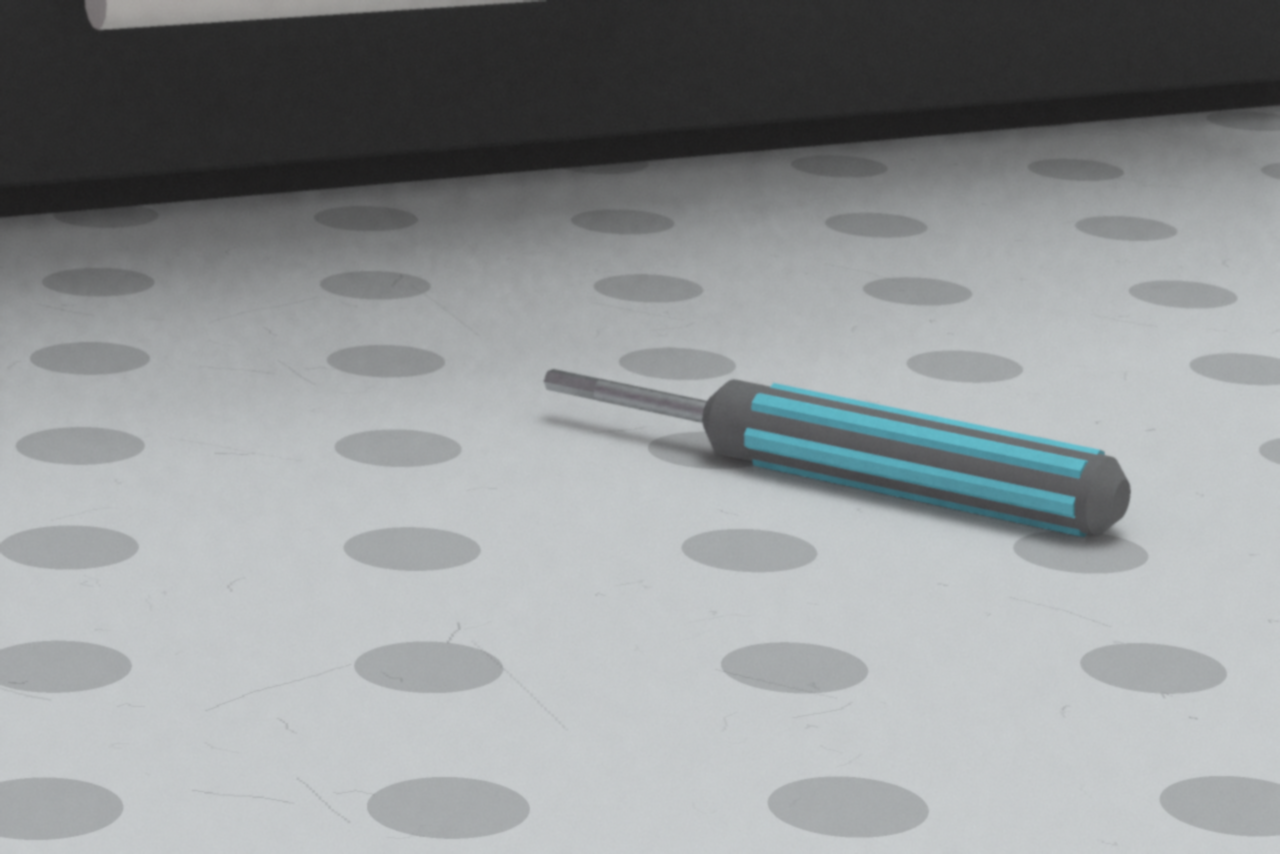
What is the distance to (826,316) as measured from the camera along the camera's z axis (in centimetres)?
74.5

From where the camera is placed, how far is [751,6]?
0.847 metres

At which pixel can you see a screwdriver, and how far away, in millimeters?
(892, 451), 636 millimeters

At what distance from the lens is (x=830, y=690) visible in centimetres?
55.8

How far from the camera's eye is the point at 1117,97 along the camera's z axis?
91.4cm

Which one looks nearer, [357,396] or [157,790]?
[157,790]

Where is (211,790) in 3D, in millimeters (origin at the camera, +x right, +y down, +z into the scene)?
(-54, 46, 515)

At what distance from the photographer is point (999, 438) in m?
0.631

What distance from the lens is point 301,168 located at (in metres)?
0.821

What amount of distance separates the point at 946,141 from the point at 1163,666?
1.084ft

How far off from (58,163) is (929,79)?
198 millimetres

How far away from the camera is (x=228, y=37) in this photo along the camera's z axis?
0.792 metres

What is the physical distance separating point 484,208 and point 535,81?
3.1 cm

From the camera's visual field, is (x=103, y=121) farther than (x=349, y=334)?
Yes

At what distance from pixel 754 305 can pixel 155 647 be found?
0.213 meters

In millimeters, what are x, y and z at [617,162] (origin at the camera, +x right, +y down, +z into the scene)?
(-5, -56, 856)

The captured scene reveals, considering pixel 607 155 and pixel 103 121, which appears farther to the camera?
pixel 607 155

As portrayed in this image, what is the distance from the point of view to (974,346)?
0.729 meters
